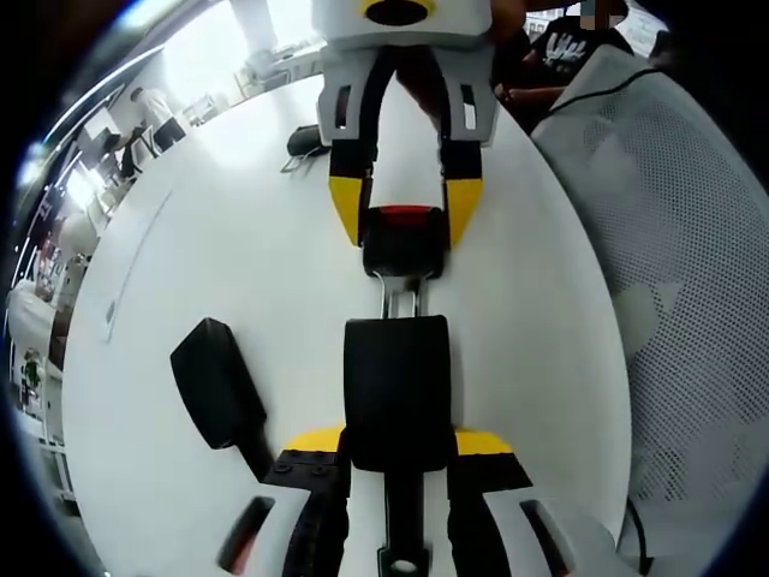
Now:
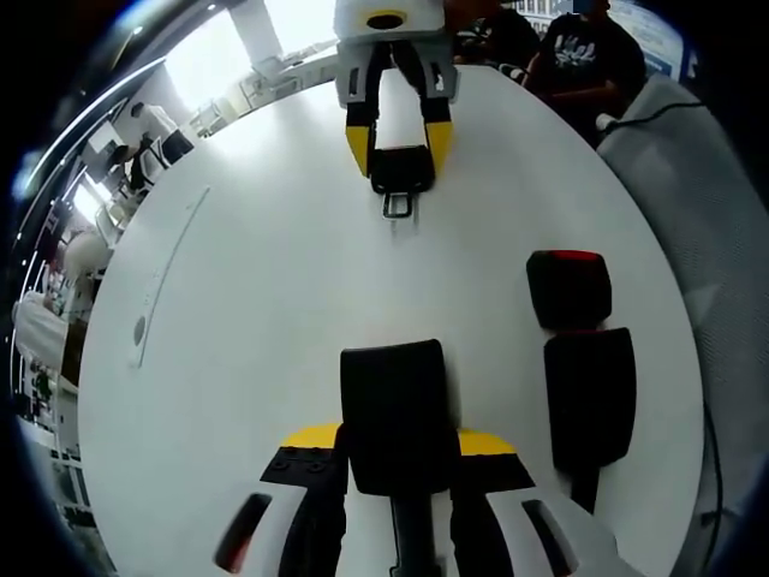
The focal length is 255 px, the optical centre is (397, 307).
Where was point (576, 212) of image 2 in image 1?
hidden
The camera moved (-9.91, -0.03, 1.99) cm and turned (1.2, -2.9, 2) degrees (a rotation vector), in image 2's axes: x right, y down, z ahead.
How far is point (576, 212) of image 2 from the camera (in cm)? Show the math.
In image 1: hidden, so can't triangulate
Estimated depth: about 16.7 cm
